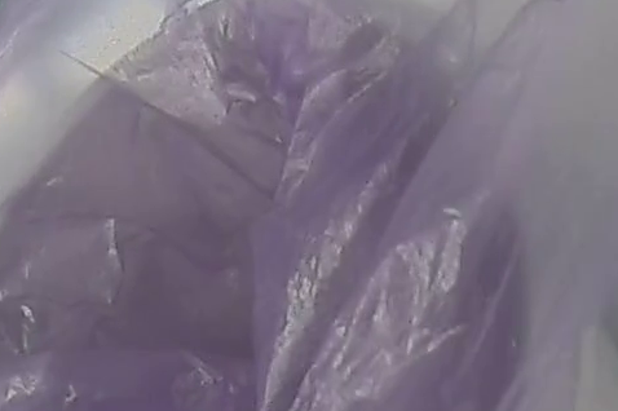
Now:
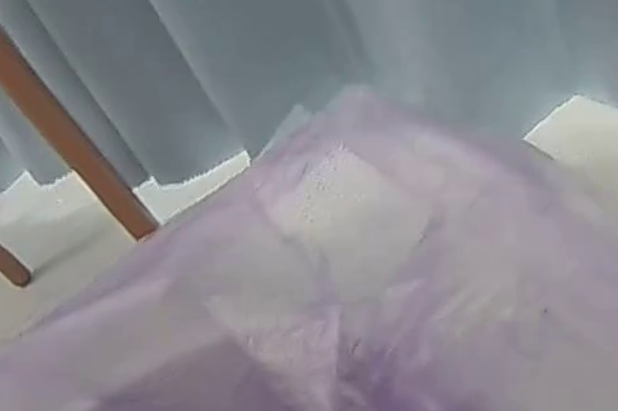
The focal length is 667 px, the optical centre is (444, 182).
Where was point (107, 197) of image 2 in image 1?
hidden
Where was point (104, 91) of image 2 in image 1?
out of view
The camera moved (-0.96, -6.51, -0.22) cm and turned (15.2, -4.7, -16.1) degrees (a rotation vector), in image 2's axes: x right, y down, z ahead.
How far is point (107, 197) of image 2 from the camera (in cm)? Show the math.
In image 1: hidden, so can't triangulate
Depth ≈ 51.7 cm
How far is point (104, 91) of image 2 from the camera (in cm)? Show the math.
In image 1: out of view, so can't triangulate
Depth ≈ 67.1 cm
